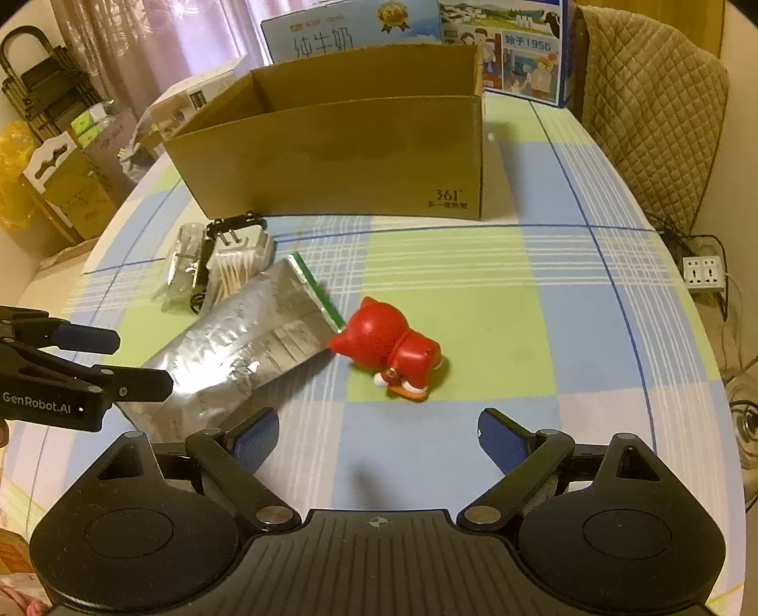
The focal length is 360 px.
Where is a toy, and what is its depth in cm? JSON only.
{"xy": [377, 339], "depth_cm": 22.1}
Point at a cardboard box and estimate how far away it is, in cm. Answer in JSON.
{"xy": [377, 129], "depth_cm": 25.5}
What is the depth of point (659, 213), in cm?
62.4
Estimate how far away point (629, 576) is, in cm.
3.4
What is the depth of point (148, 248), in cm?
40.2
